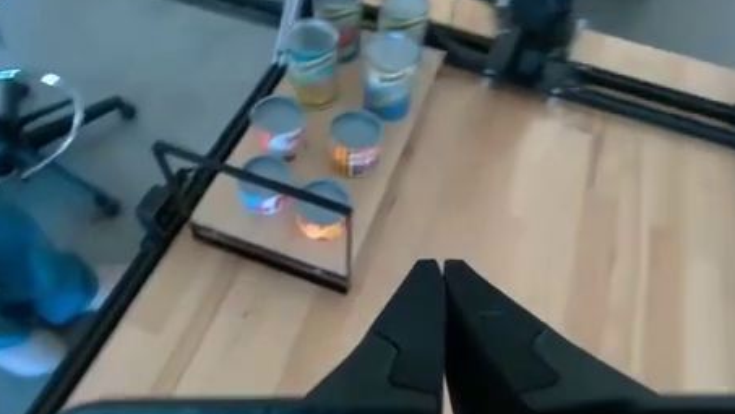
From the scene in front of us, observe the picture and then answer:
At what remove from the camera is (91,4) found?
2174 millimetres

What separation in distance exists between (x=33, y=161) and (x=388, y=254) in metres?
1.391

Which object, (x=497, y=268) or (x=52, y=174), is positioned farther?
(x=52, y=174)

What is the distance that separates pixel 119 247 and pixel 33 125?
1.704 feet

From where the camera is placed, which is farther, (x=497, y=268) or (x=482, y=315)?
(x=497, y=268)

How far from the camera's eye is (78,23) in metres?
2.103

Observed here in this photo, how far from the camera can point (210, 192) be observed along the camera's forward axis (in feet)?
2.115

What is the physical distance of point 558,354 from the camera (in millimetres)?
66

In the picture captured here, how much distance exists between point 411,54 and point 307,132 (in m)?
0.170

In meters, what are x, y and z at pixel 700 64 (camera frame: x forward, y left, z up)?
(0.884, -0.579, 0.248)

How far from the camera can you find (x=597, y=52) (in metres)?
0.886

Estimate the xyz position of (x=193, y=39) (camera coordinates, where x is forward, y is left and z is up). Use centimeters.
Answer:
(208.4, 68.5, 66.2)

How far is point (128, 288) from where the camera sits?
61.5cm

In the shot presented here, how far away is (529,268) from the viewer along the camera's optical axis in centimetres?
65.3

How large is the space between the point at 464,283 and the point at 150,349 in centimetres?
56.7

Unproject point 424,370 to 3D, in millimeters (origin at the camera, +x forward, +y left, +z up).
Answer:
(63, -7, -19)

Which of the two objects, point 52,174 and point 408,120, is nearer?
point 408,120

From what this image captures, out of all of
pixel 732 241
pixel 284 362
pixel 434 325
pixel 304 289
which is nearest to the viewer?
pixel 434 325

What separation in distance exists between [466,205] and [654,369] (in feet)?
0.959

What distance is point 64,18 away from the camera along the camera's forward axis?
2110 mm

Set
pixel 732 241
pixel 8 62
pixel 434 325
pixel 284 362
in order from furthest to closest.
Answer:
1. pixel 8 62
2. pixel 732 241
3. pixel 284 362
4. pixel 434 325

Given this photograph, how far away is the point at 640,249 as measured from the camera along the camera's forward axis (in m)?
0.675

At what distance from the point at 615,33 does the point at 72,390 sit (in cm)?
241.7
